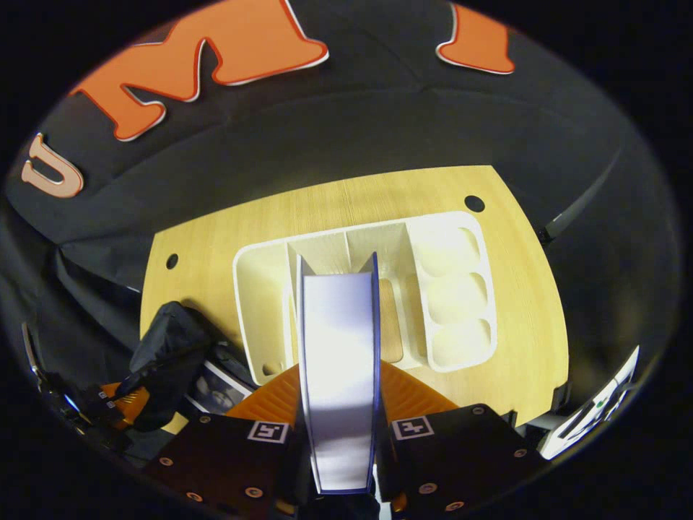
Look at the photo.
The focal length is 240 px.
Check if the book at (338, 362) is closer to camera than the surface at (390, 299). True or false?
true
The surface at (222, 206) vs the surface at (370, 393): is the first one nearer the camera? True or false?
false
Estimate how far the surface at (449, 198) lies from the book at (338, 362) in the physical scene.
48.9 centimetres
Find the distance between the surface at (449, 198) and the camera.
47.2 centimetres
